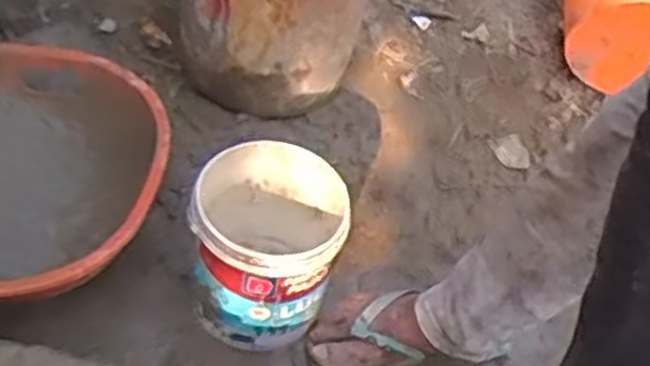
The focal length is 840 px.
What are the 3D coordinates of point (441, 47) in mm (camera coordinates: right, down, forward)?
(198, -231, 1482)

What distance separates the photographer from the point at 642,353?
396 mm

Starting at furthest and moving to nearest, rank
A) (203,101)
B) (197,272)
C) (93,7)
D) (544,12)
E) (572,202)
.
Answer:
(544,12) → (93,7) → (203,101) → (197,272) → (572,202)

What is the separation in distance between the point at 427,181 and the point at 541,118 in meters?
0.256

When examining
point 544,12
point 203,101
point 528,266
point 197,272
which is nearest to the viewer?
point 528,266

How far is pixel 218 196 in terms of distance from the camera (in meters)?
1.046

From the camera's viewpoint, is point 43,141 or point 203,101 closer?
point 43,141

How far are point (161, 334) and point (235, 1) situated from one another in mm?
455

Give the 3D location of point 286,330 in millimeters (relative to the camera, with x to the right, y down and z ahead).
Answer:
(-46, 176, 1001)

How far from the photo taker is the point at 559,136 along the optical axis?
1.374 metres

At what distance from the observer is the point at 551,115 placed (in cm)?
140.6

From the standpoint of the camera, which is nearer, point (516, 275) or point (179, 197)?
point (516, 275)

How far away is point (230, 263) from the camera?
90.0cm

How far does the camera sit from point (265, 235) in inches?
43.93

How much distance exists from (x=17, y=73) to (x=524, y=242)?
2.381 ft

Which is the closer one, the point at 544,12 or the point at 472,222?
the point at 472,222

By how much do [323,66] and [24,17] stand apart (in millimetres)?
488

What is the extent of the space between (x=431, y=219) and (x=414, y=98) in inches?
9.53

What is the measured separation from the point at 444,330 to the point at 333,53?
1.502 feet

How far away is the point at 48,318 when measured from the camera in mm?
1000

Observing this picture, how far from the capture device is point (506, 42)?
151.5cm

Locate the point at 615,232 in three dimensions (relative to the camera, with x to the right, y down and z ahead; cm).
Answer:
(12.6, 2.2, 37.8)

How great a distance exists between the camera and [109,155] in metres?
1.130
